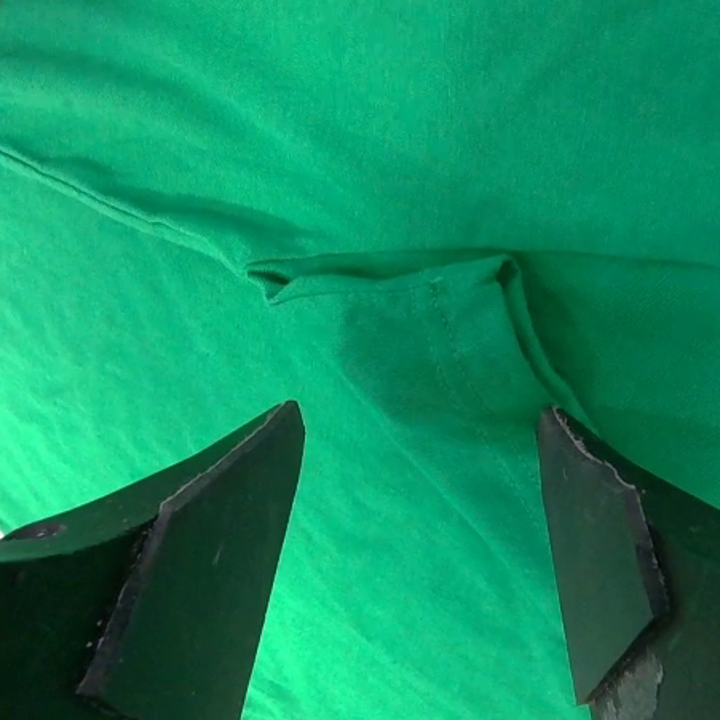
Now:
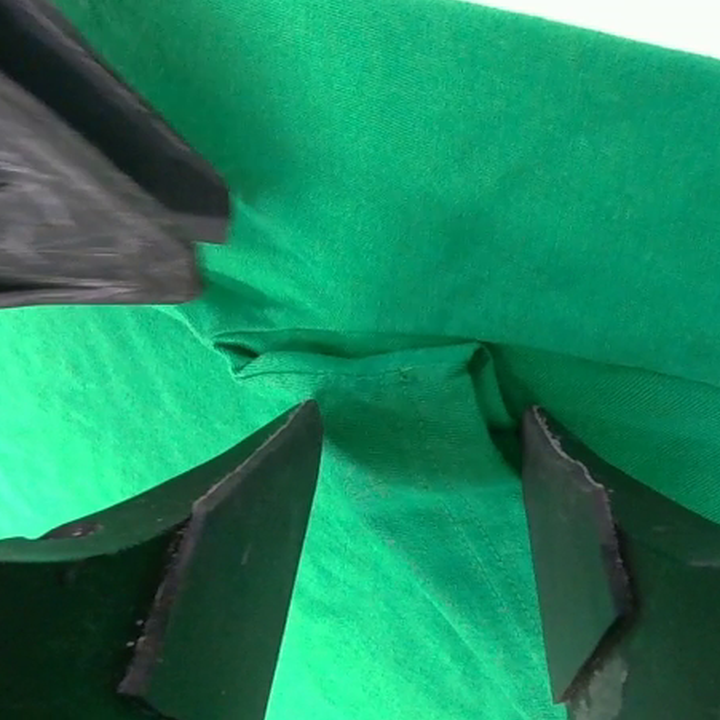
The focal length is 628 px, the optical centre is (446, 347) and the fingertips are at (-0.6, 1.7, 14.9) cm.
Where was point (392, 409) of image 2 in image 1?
[422, 323]
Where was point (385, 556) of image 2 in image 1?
[418, 481]
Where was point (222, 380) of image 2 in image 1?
[254, 317]
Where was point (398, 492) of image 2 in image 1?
[428, 407]
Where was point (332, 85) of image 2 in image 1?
[357, 2]
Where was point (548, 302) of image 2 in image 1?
[576, 203]
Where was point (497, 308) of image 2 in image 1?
[525, 214]
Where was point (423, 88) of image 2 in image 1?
out of view
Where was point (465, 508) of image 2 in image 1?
[495, 425]
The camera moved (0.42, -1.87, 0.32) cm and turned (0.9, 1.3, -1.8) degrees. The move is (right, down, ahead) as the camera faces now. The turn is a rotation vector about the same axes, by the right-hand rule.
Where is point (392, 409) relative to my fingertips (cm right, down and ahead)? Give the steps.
In image 1: (422, 323)
Lens distortion: small
Without the rotation = (422, 323) rotated by (-0.9, -1.3, 1.8) degrees = (408, 332)
Disparity in y = 332 - 409 = -77 px
Pixels from centre = 332 - 347 = -15 px
Depth = (focal length * move down - pixels from centre * move ahead) / disparity = (628 * (-1.87) - (-15) * 0.32) / (-77) = (-1174.36 - (-4.8)) / (-77) = -1169.56 / (-77) = 15.2 cm
Right of the camera = (x - centre x) * depth / focal length = (392 - 446) * 15.2 / 628 = -1.3 cm
Down from the camera = (y - centre y) * depth / focal length = (409 - 347) * 15.2 / 628 = 1.5 cm
From the fingertips = (right, down, depth) - fingertips = (-1.3, 1.5, 15.2) - (-0.6, 1.7, 14.9) = (-0.7, -0.2, 0.3) cm
Would the fingertips close on that exact spot? yes
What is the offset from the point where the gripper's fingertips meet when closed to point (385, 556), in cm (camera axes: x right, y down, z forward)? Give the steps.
In image 1: (418, 481)
Lens distortion: small
Without the rotation = (418, 481) rotated by (-0.9, -1.3, 1.8) degrees = (399, 490)
Disparity in y = 490 - 556 = -66 px
Pixels from centre = 490 - 347 = 143 px
Depth = (focal length * move down - pixels from centre * move ahead) / disparity = (628 * (-1.87) - 143 * 0.32) / (-66) = (-1174.36 - 45.76) / (-66) = -1220.12 / (-66) = 18.5 cm
Right of the camera = (x - centre x) * depth / focal length = (385 - 446) * 18.5 / 628 = -1.8 cm
Down from the camera = (y - centre y) * depth / focal length = (556 - 347) * 18.5 / 628 = 6.2 cm
From the fingertips = (right, down, depth) - fingertips = (-1.8, 6.2, 18.5) - (-0.6, 1.7, 14.9) = (-1.2, 4.5, 3.6) cm
Would the fingertips close on that exact spot? no
